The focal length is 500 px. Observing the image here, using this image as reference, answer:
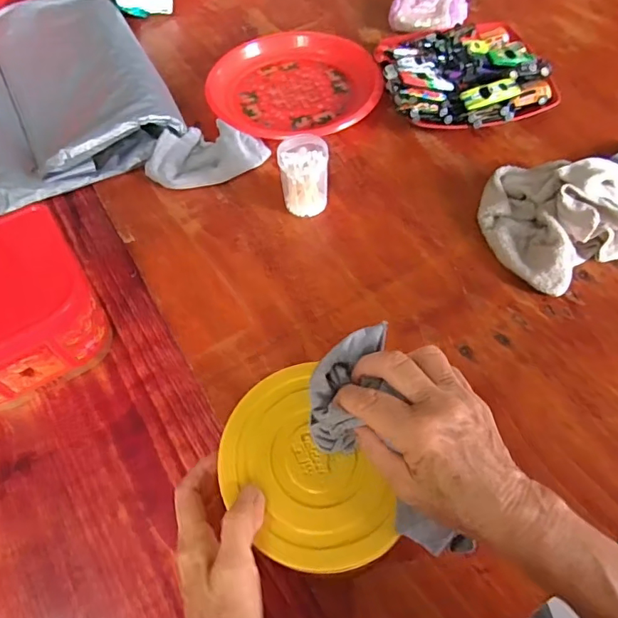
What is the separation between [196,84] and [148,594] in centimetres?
63.0

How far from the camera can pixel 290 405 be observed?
1.179 ft

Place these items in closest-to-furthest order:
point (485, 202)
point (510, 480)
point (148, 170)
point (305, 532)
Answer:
point (510, 480), point (305, 532), point (485, 202), point (148, 170)

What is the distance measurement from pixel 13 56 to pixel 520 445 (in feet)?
2.77

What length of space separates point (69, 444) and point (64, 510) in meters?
0.06

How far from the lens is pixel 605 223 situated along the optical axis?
1.681ft

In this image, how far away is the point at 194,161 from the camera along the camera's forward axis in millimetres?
618

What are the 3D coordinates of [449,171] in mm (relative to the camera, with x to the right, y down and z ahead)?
(168, -165, 606)

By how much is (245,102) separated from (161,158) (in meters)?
0.15

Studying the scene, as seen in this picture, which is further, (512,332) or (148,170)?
(148,170)

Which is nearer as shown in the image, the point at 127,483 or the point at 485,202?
the point at 127,483

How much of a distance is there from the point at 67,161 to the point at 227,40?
1.133 ft

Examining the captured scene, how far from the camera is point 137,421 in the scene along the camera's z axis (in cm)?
46.1

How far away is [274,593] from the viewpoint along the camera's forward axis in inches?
15.25

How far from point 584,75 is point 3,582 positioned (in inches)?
34.96

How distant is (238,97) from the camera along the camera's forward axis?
67.1 cm

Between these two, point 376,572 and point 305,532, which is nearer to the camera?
point 305,532

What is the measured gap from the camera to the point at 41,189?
0.59 metres

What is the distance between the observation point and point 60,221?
588 millimetres

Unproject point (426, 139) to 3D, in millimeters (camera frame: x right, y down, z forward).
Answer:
(146, -210, 627)

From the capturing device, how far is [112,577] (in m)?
0.40

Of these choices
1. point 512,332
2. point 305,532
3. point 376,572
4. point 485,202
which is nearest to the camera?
point 305,532

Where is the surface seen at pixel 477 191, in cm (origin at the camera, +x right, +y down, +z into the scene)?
(19.3, -13.5, 58.3)
